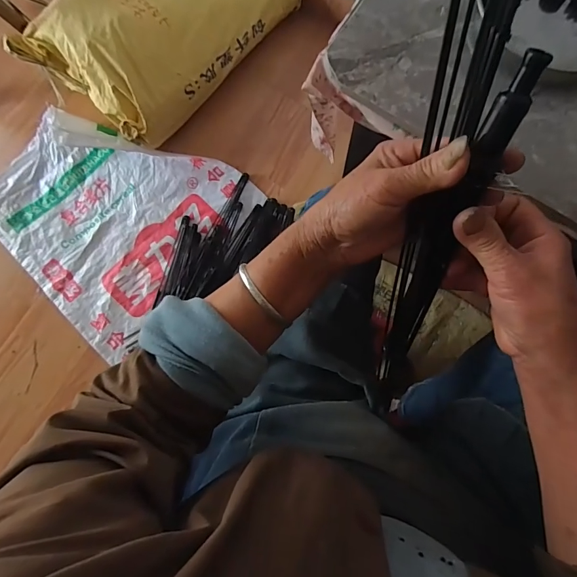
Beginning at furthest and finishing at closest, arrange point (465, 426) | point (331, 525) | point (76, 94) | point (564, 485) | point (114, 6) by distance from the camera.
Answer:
point (76, 94), point (114, 6), point (465, 426), point (564, 485), point (331, 525)

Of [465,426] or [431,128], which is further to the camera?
[465,426]

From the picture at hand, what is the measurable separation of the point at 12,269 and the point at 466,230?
4.511ft

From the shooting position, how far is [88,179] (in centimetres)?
119.5

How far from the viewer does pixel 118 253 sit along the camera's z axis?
114.6 cm

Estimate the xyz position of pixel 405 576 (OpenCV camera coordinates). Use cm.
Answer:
(6.4, 15.6, 21.4)

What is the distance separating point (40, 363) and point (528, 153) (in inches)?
50.71

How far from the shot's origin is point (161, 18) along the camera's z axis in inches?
38.85

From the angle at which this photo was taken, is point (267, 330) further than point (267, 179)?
No

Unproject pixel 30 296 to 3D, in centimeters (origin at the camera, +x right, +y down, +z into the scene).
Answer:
(-77.3, 1.9, 121.2)

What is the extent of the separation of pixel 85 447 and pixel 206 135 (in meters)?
1.109

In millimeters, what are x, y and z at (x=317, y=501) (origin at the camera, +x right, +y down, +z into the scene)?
(18, 123, 228)

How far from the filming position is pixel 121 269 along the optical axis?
113.6cm

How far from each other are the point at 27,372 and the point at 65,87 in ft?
2.705

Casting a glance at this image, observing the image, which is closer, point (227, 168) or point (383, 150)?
point (383, 150)

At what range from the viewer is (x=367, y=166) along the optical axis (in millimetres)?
256

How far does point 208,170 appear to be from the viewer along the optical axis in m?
1.151

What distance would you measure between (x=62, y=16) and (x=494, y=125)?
1.212 m

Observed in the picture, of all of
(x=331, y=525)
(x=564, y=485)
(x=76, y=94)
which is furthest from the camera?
(x=76, y=94)

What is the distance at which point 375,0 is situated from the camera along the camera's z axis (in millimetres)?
328

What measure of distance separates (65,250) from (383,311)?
939 millimetres

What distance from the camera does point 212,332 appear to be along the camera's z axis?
26.7cm

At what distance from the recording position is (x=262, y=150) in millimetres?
1156
